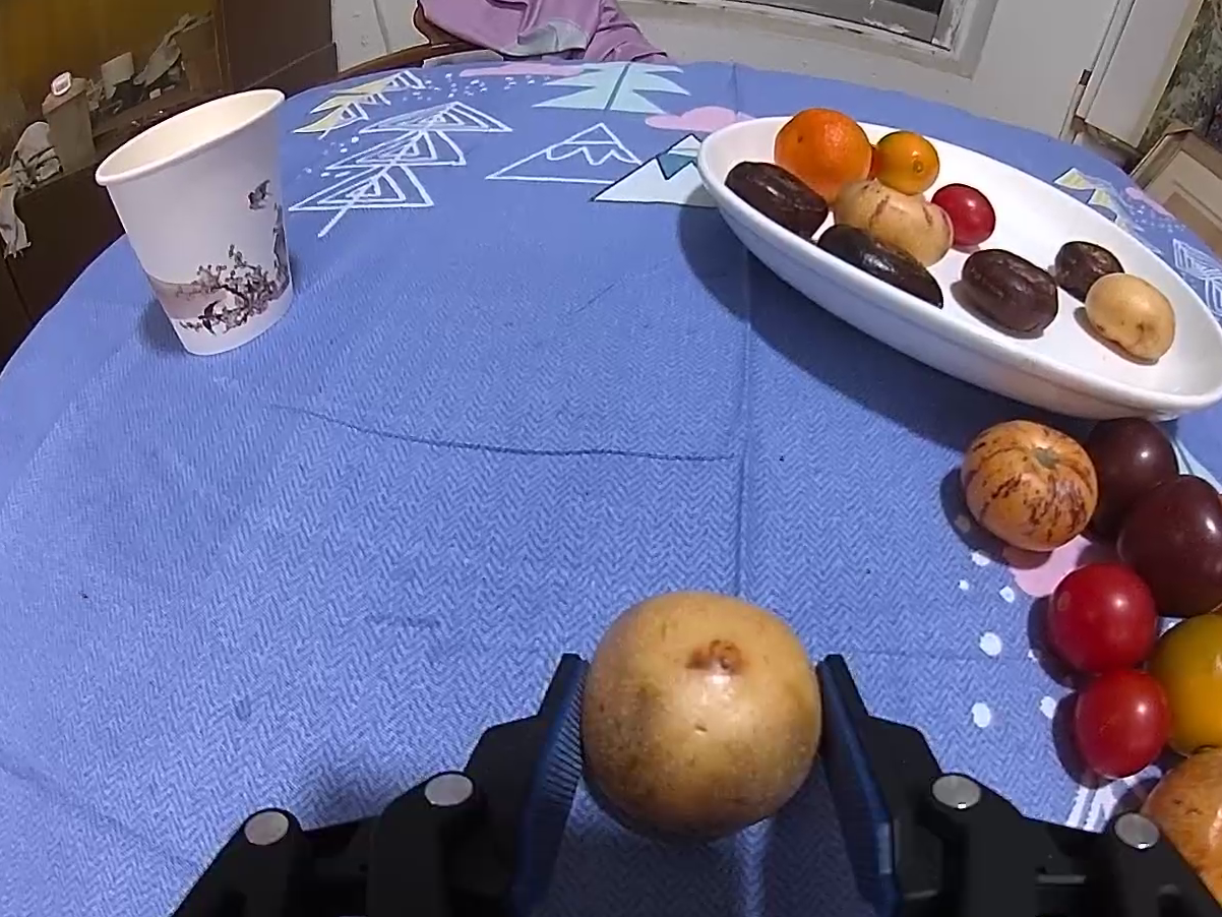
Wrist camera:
Suppose the image were accidentally flipped horizontally. Would the tan round fruit seen at (700, 714) then show up to the left or right of the paper cup? left
If you widened the canvas to add room next to the tan round fruit seen at (700, 714) on the side away from the paper cup, which edge would you extend, right or left? right
Which half of the photo, right or left, would you crop off to keep the part of the white plate seen at (1062, 370)? left
